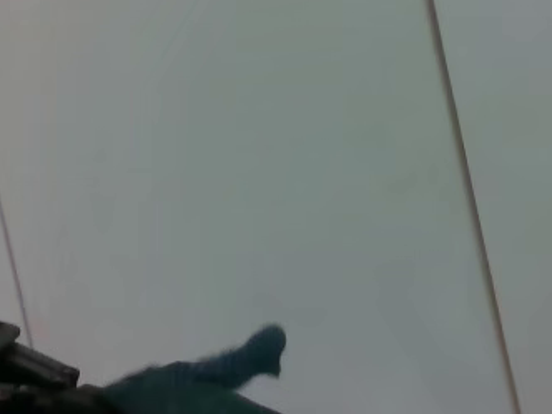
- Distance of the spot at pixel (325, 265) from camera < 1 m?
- Yep.
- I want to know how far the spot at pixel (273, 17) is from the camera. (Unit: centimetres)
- That's 51.0 cm.
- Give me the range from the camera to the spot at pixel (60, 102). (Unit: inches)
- Depth: 24.6 in.
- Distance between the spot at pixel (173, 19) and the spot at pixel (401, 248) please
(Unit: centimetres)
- My estimate is 18.2 cm.
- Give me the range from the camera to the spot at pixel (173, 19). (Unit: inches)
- 21.8 in, roughly.
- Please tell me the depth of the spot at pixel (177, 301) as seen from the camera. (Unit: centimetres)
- It's about 59.2 cm away.
